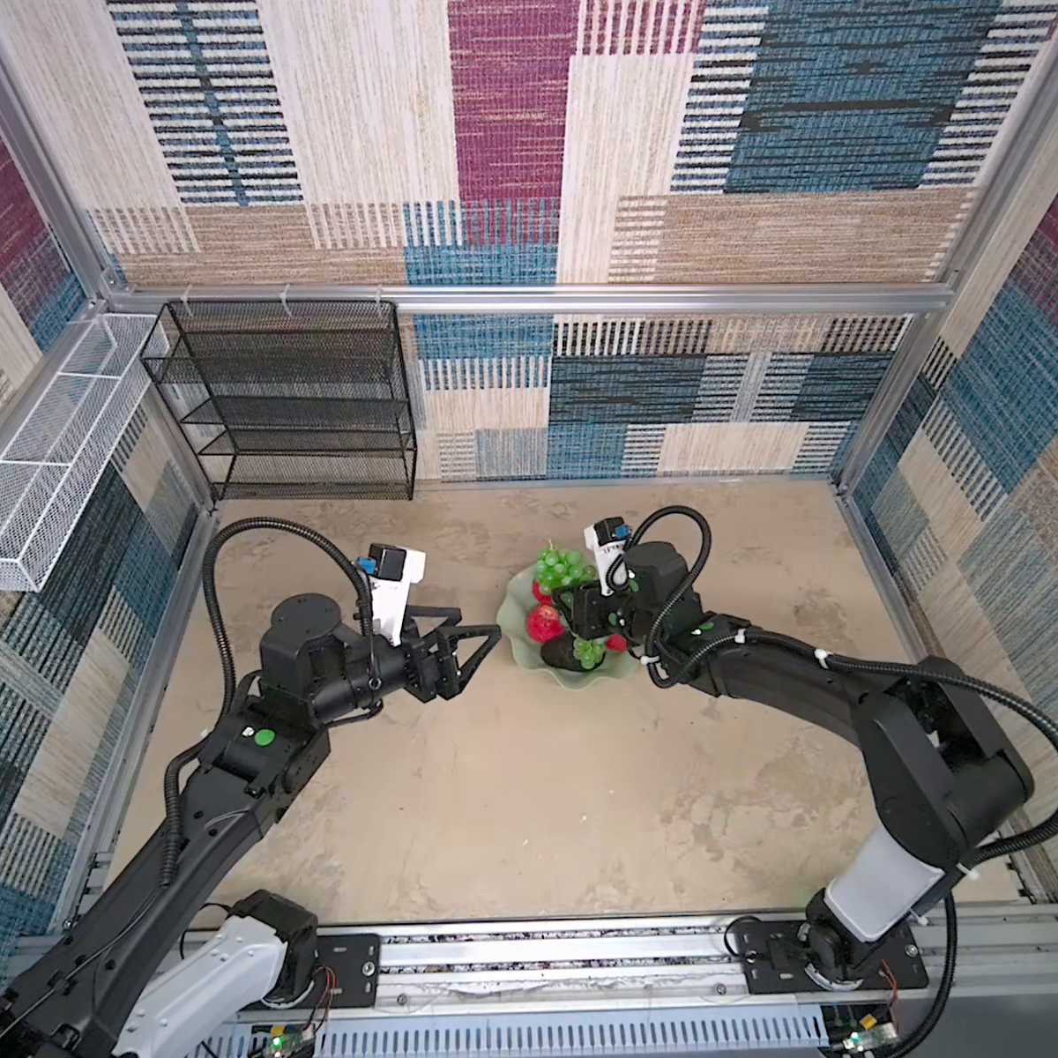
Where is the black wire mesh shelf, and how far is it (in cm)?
(265, 398), 112.5 cm
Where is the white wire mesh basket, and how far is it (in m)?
(9, 534), 0.715 m
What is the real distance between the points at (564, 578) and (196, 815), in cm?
52.8
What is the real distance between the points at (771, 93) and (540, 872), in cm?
96.8
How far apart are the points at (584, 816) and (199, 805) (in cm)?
51.4
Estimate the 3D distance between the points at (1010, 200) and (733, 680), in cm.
74.4
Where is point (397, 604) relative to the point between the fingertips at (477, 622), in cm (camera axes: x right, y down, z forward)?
-7.2, -2.5, -8.0
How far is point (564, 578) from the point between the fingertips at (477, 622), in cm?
21.6
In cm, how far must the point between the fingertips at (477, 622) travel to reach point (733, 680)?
26.2
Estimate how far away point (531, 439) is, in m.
1.20
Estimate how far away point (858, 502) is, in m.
1.25
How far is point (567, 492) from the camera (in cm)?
125.9
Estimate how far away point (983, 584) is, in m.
0.93
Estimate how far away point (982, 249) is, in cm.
90.8
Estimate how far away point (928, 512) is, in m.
1.04
